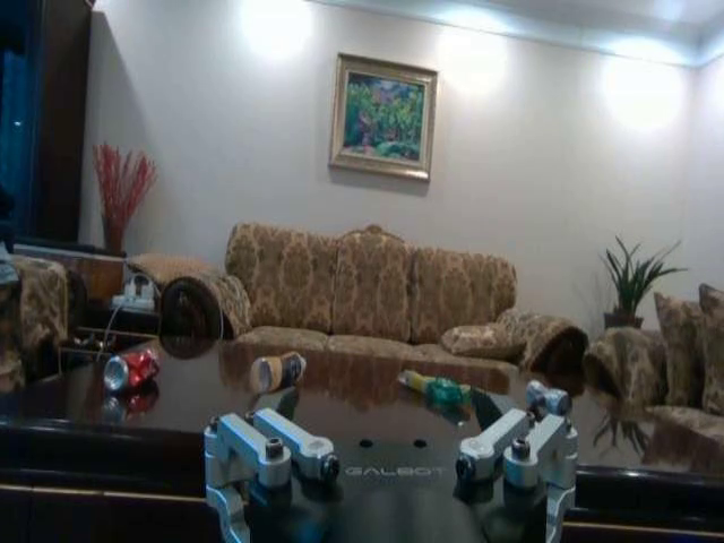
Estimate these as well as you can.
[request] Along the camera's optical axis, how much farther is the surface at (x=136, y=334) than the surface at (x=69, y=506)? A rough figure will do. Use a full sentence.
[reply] The additional distance from the camera to the surface at (x=136, y=334), beyond the surface at (x=69, y=506), is 1.2 m.
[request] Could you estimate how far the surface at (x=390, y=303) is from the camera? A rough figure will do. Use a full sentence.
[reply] Judging by eye, the surface at (x=390, y=303) is 2.5 m from the camera.
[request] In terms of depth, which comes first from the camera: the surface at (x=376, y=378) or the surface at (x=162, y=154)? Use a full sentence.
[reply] Of the surface at (x=376, y=378) and the surface at (x=162, y=154), nearest the camera position is the surface at (x=376, y=378).
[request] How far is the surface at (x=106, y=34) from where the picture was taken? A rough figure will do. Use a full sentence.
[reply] The camera is separated from the surface at (x=106, y=34) by 2.7 m.
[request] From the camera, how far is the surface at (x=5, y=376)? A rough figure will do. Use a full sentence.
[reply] Judging by eye, the surface at (x=5, y=376) is 1.1 m from the camera.
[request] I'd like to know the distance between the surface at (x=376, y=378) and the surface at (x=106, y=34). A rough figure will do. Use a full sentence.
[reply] The surface at (x=376, y=378) and the surface at (x=106, y=34) are 3.0 m apart.
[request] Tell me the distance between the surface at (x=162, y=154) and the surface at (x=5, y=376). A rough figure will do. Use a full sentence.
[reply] The distance of the surface at (x=162, y=154) from the surface at (x=5, y=376) is about 1.9 m.
